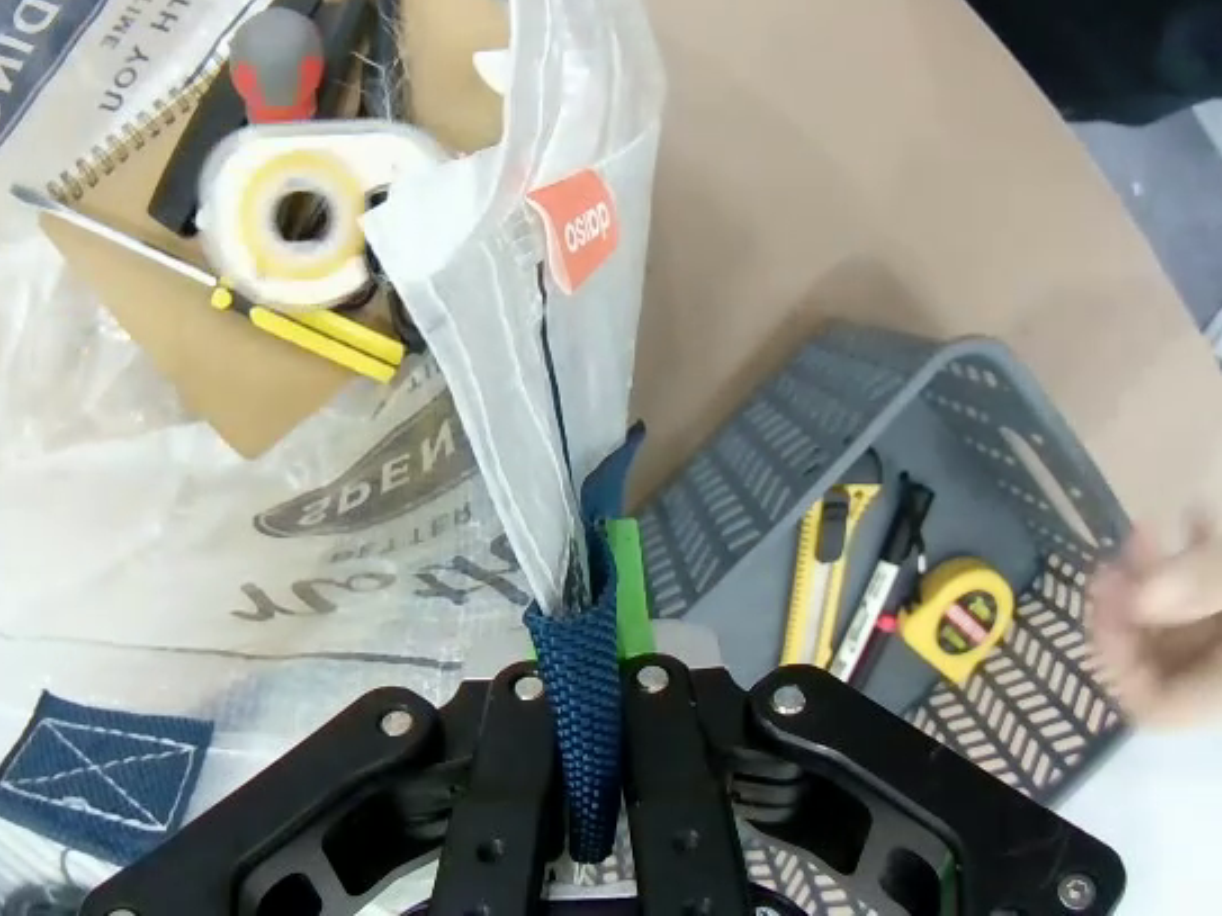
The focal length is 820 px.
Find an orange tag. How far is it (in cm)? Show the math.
Location: (577, 208)
Endpoints: (564, 180), (593, 270)
Size in the image = √((593 - 564)² + (270 - 180)²) = 95 px
Actual size ≈ 1.3 cm
Distance from the camera = focal length · actual size / size in the image = 820 · 1.3 / 95 = 11.2 cm
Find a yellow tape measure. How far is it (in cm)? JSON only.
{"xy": [962, 617], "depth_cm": 35.7}
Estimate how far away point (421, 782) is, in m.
0.09
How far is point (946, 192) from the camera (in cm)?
35.1
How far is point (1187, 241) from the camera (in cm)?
123.4
